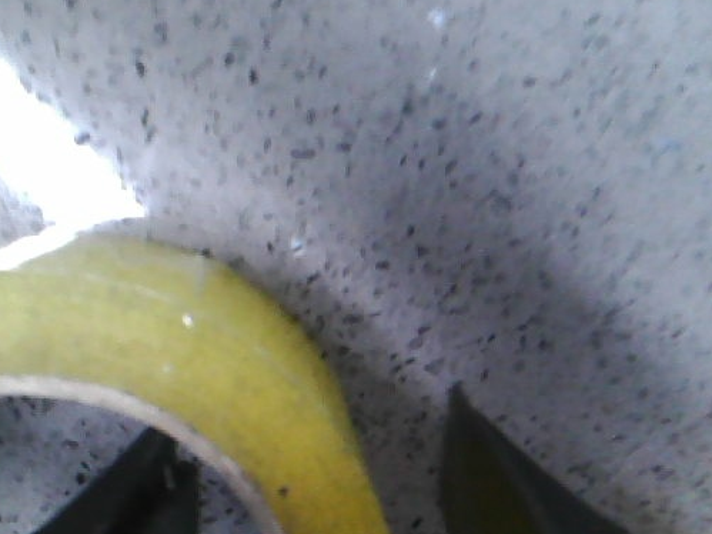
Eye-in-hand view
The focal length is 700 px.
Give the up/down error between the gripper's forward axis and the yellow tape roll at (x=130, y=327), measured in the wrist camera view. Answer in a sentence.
Viewed through the wrist-mounted camera, the yellow tape roll at (x=130, y=327) is displaced vertically from the gripper's boresight by 3.0cm up.
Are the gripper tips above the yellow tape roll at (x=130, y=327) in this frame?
No.
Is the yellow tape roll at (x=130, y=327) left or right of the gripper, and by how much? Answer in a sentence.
Taken left-right from the claw, the yellow tape roll at (x=130, y=327) is located 2.6cm left.
